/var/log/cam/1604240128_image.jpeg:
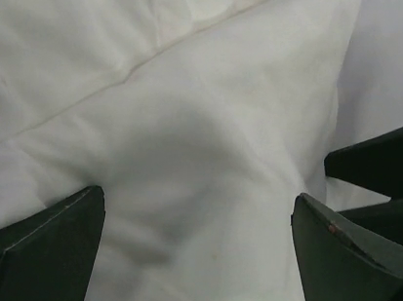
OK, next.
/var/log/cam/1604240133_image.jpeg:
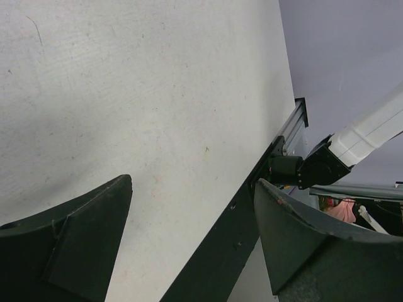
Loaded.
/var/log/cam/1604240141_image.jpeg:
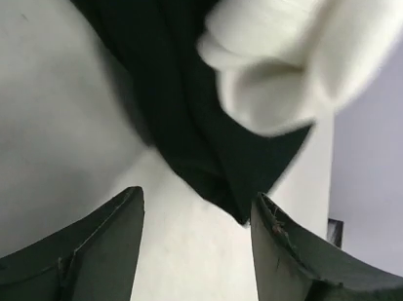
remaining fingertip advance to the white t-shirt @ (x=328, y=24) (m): 0.021
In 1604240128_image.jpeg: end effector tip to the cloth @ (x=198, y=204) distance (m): 0.030
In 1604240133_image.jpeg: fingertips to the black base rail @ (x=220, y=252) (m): 0.271
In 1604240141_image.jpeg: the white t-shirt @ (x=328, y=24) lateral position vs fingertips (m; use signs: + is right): +0.040
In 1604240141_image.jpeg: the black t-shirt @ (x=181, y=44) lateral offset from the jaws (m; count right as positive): -0.005
